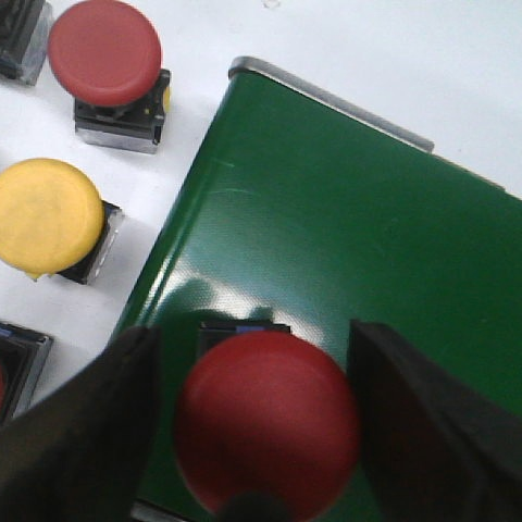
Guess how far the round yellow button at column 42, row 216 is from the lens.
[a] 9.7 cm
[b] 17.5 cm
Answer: b
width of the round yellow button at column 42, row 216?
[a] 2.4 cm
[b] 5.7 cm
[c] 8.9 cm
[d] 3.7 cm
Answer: d
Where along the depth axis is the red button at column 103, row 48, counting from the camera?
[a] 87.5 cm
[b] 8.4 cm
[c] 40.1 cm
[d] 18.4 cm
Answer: d
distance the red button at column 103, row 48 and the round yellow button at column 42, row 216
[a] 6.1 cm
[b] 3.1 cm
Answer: a
